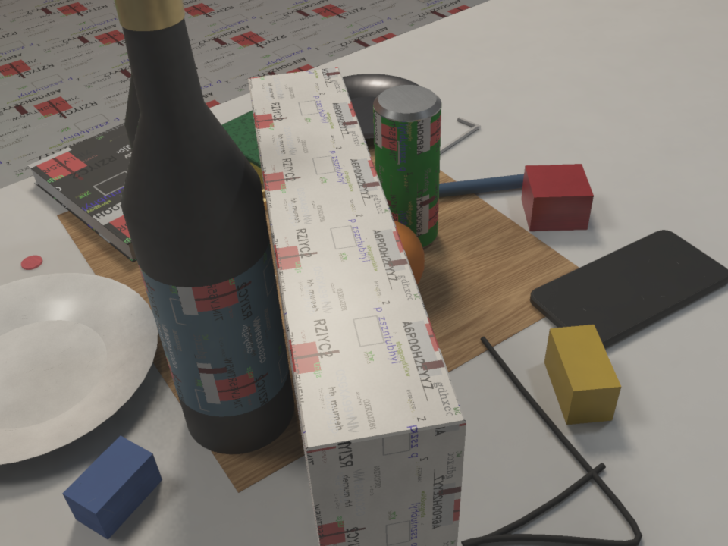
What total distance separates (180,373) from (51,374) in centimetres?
15.3

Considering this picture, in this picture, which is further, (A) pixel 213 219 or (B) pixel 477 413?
(B) pixel 477 413

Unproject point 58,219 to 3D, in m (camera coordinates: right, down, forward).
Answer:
(-0.286, -0.050, 0.727)

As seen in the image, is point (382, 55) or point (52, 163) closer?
point (52, 163)

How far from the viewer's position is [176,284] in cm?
41.9

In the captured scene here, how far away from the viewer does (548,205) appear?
667 millimetres

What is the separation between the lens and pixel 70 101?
236.8cm

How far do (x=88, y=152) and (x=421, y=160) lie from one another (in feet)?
1.19

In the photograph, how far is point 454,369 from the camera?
1.860 feet

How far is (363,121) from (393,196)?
225mm

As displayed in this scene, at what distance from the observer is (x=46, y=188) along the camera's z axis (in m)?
0.76

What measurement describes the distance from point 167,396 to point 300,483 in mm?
126

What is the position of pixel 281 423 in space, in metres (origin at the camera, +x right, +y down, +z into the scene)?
(-0.055, 0.101, 0.523)

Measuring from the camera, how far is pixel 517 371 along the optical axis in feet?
1.85

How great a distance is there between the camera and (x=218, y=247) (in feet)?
1.33

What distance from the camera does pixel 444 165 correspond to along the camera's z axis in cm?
77.0

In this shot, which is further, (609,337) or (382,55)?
(382,55)
